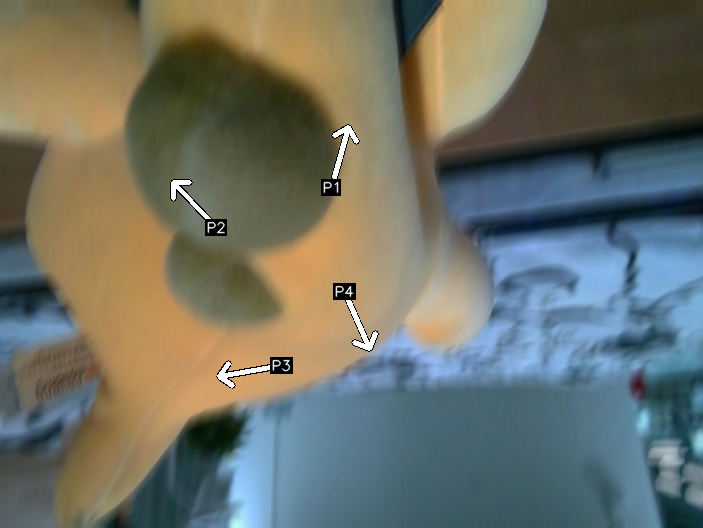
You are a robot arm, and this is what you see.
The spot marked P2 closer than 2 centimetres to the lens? nope
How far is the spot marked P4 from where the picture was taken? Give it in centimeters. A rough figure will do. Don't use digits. ten centimetres
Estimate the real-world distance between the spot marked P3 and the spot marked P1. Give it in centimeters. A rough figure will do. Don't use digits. nine centimetres
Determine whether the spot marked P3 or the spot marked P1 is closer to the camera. the spot marked P1
